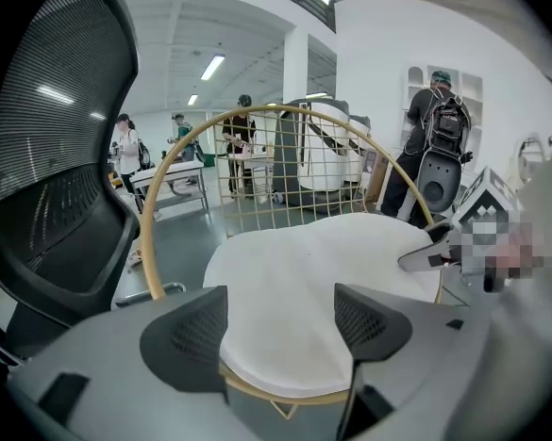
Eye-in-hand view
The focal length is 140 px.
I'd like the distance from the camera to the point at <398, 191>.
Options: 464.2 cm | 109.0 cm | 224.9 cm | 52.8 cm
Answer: 109.0 cm
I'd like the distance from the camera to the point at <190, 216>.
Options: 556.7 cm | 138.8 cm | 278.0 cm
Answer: 138.8 cm
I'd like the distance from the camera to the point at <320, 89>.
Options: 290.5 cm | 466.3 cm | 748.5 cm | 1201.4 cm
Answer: 290.5 cm
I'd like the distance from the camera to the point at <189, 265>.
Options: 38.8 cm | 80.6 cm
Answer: 80.6 cm
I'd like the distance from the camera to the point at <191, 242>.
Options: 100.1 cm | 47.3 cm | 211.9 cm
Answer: 100.1 cm
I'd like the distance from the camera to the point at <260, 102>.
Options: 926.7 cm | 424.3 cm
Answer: 424.3 cm
